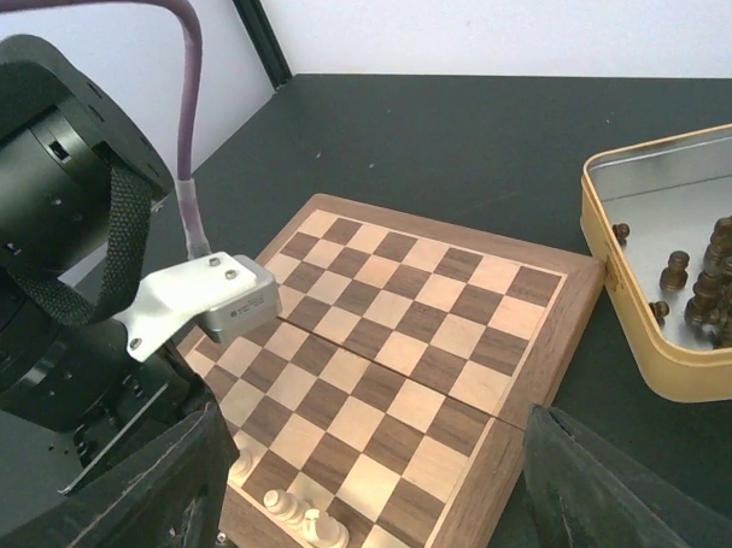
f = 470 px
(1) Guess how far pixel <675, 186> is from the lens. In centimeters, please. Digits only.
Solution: 39
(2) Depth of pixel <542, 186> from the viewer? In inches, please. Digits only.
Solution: 17
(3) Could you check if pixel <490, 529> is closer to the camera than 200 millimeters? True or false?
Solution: false
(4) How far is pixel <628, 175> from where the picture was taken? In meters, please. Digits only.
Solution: 0.38
